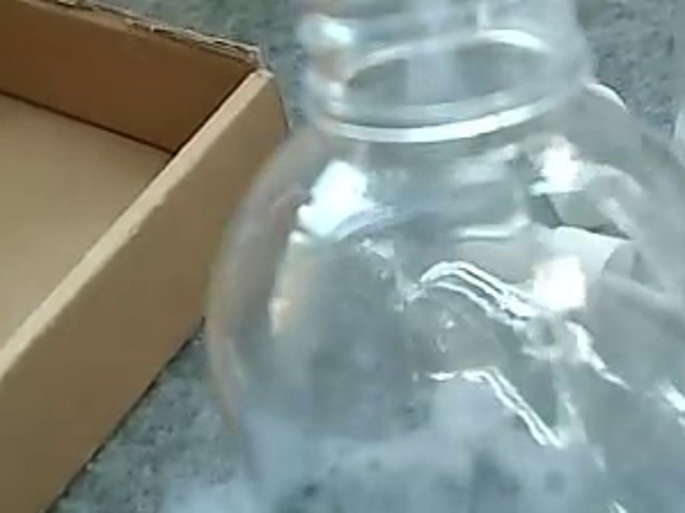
> How far does pixel (241,218) lie from the point of view of this shot (mm)? Leave out the unit.
242
> Pixel (227,436) — depth (mm)? Leave out the unit.
224
> Under 600 mm from the camera, pixel (156,60)? Return a boolean.
True
> Distance of pixel (239,214) from camera < 100 mm? Return a boolean.
False
> Estimate the camera's range to pixel (40,221). Report lengths in mm. Leave out the unit.
284
